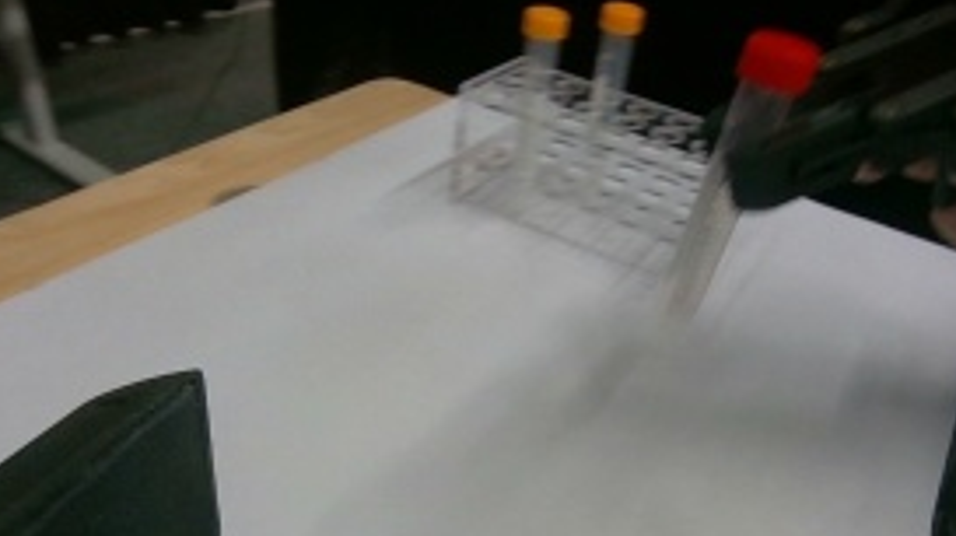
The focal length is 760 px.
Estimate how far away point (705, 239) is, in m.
0.265
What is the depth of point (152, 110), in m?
1.912
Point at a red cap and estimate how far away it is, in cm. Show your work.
Pixel: (779, 54)
Edges: (743, 48), (812, 73)
Span in pixels = √((812 − 743)² + (73 − 48)²) = 73 px
Real span ≈ 2.1 cm
Depth = focal length × real span / span in pixels = 760 × 2.1 / 73 = 21.9 cm
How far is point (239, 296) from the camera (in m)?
0.376
